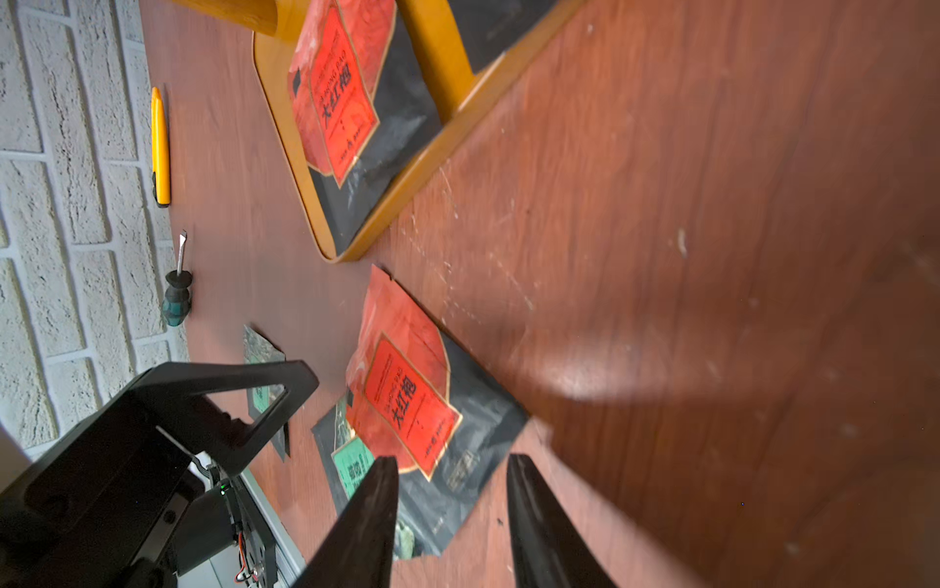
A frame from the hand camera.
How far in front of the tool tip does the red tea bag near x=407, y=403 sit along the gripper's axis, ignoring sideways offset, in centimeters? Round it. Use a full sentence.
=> Counting only the direction the gripper points, the red tea bag near x=407, y=403 is ahead of the jaw tips by 5 centimeters.
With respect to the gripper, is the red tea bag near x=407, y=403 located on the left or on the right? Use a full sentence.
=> The side of the gripper that the red tea bag near x=407, y=403 is on is the left.
